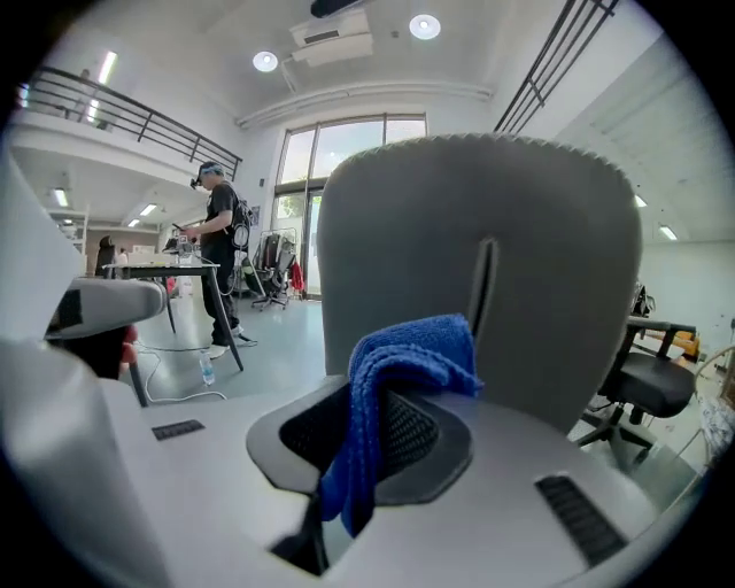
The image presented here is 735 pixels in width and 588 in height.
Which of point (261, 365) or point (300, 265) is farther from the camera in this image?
point (300, 265)

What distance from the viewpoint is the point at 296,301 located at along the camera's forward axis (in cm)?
365.6

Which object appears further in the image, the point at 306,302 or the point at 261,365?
the point at 306,302

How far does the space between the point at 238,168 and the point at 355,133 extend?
339.5 centimetres

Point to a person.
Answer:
(218, 258)

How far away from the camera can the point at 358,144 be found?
3.33 metres

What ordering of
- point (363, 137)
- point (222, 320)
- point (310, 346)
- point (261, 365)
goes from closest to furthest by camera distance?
point (222, 320), point (261, 365), point (310, 346), point (363, 137)

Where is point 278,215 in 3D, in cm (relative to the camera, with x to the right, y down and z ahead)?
(-227.9, -190.8, 386.9)

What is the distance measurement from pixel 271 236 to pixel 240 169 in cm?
264.1

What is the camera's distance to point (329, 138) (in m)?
3.44

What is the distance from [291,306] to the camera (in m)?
3.26

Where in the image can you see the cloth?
(402,369)

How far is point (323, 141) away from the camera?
3.48m

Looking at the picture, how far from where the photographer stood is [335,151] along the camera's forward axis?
3.45 metres

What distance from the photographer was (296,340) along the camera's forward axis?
1751 millimetres

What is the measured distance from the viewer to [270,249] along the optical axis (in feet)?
11.03

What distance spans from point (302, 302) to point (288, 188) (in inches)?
111.54

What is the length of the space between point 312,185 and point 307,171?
1.605ft

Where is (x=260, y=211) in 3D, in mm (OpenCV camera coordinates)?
(-2648, -1926, 3591)
